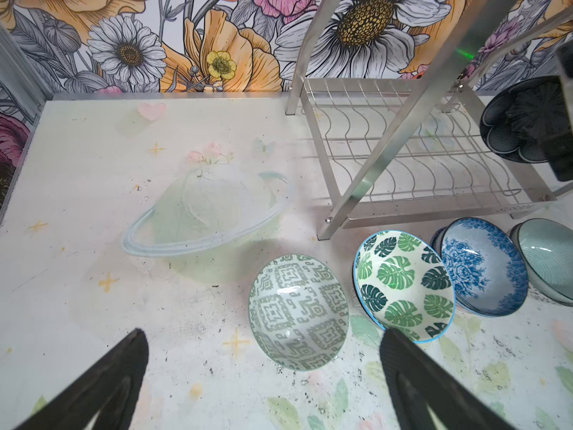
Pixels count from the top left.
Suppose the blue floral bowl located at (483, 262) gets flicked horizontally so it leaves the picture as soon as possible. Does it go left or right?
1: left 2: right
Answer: 2
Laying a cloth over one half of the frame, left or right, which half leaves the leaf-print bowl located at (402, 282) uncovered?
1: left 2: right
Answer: 1
